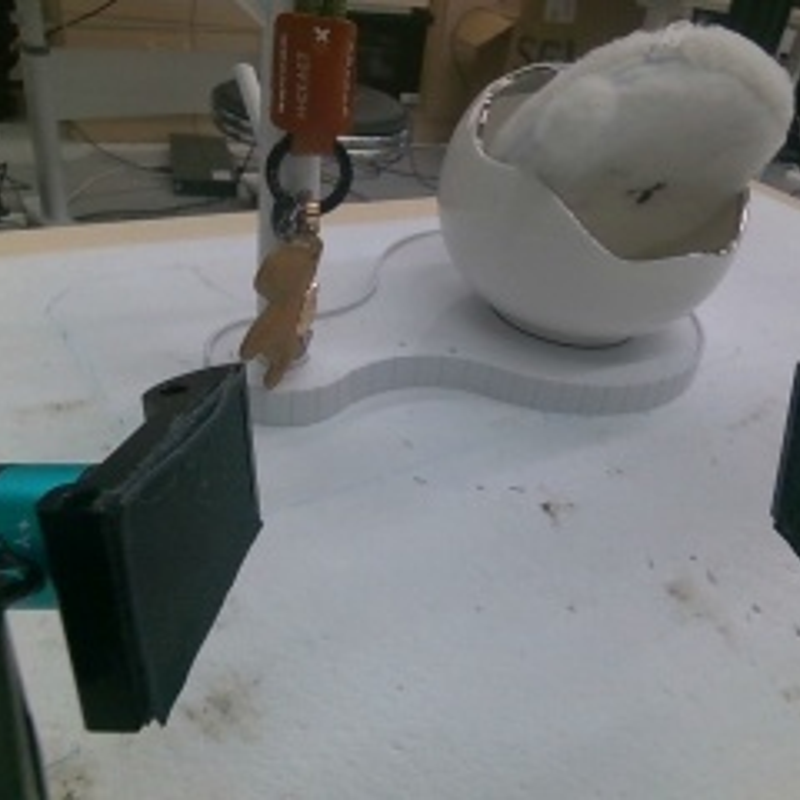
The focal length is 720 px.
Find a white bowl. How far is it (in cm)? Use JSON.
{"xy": [588, 298], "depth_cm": 29.2}
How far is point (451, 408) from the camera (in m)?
0.296
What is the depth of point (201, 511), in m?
0.083
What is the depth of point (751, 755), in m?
0.188
